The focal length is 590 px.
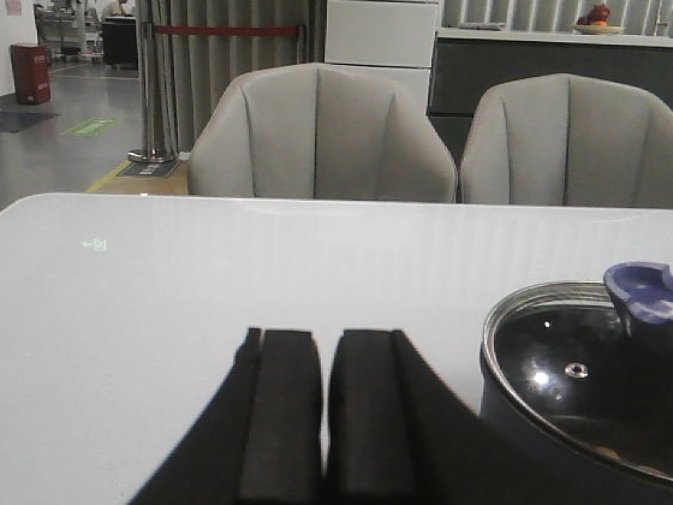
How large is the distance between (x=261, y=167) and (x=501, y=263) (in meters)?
0.568

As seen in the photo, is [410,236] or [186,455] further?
[410,236]

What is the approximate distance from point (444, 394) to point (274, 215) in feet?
2.395

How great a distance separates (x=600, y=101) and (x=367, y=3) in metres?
2.084

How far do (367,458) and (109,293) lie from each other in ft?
1.777

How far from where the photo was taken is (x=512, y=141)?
1153 millimetres

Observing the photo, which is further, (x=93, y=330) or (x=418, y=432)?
(x=93, y=330)

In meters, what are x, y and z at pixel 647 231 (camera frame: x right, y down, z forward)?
(0.420, -0.029, 0.816)

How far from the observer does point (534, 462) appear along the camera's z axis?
0.244 ft

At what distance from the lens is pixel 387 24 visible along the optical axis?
3.021m

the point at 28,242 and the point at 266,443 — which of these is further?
the point at 28,242

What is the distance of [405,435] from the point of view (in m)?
0.087

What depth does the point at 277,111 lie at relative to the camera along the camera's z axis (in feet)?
3.671

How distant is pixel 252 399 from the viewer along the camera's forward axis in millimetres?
89

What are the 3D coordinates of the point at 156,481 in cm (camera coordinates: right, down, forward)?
(-2.1, 2.6, 6.9)

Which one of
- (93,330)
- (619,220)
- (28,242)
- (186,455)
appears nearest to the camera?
(186,455)

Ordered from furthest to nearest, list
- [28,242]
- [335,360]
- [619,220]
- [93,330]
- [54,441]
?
[619,220] > [28,242] > [93,330] > [54,441] > [335,360]

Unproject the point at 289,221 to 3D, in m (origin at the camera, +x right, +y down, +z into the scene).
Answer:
(-0.064, -0.041, 0.791)

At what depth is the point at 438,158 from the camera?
1076mm

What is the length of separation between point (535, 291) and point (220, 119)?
2.631ft

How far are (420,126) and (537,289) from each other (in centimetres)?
75.4

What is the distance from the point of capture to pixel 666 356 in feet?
1.012

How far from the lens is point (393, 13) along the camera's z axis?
300.0cm
